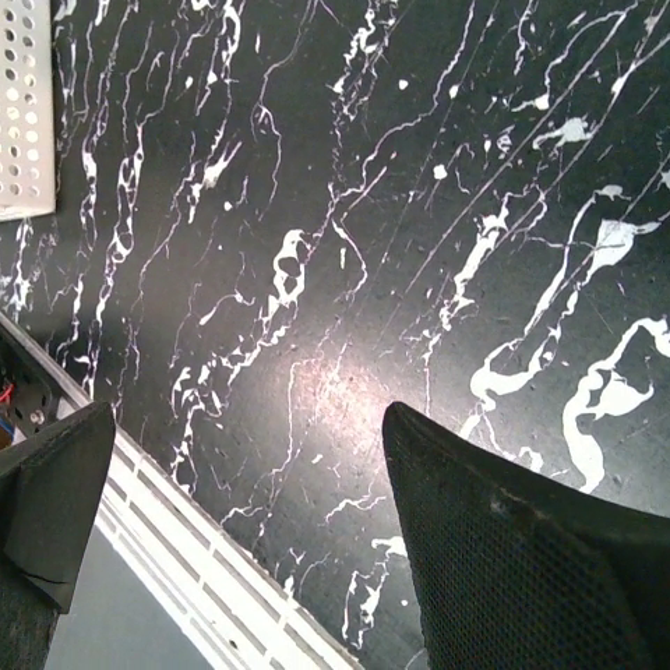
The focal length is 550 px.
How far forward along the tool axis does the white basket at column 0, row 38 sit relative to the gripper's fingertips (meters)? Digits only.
0.371
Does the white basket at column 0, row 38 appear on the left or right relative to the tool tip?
left
